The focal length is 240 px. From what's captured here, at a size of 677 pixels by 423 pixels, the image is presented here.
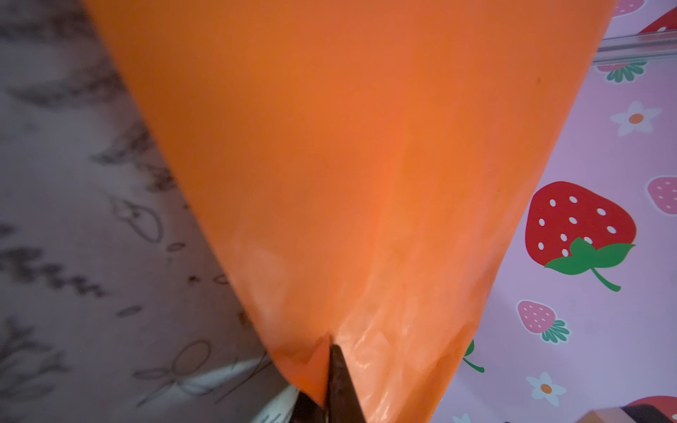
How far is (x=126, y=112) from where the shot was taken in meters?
0.038

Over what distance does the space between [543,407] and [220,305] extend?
0.780 m

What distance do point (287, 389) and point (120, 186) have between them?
8.7cm

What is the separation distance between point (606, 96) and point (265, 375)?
0.781m

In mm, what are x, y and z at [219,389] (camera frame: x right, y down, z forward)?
(-31, 44, 66)

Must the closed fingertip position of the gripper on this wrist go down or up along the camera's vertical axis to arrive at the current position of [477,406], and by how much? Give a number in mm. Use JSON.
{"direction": "down", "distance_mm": 391}

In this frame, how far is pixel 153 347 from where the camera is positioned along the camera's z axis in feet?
0.164

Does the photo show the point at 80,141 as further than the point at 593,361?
No

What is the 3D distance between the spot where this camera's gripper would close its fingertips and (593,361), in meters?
0.703

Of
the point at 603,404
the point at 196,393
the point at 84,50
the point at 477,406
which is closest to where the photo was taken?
the point at 84,50

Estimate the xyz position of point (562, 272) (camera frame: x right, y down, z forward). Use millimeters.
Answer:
(512, 104, 515)

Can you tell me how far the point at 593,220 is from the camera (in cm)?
49.0

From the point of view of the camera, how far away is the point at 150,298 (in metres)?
0.047

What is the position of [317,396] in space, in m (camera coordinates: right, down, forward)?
(-0.003, 0.046, 0.067)

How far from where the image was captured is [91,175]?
0.121 feet

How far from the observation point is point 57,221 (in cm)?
3.5

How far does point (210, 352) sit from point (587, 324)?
731 millimetres

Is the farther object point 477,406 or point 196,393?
point 477,406

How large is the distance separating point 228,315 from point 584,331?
73.2 centimetres

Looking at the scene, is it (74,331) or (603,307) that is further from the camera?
(603,307)

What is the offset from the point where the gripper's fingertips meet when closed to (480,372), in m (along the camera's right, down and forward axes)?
(0.389, 0.307, 0.505)

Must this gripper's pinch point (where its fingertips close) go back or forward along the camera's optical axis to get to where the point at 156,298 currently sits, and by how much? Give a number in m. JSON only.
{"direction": "back", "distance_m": 0.046}

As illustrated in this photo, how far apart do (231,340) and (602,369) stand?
75.2 centimetres

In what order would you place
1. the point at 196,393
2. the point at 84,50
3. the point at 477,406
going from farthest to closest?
the point at 477,406 > the point at 196,393 > the point at 84,50

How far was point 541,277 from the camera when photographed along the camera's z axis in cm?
53.5

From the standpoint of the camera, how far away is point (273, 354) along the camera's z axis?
7.8 cm

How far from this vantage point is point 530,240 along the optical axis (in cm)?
54.8
